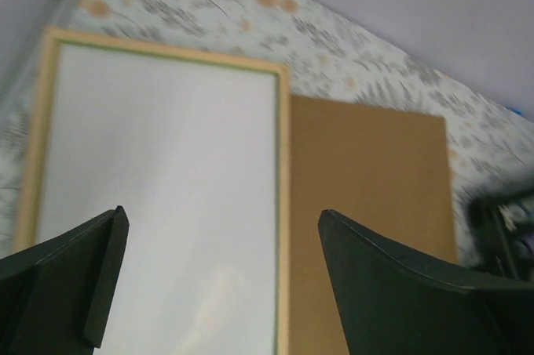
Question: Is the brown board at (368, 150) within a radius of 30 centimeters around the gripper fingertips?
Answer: no

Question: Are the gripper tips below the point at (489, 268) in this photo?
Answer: no

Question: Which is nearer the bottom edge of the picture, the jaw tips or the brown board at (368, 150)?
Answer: the jaw tips

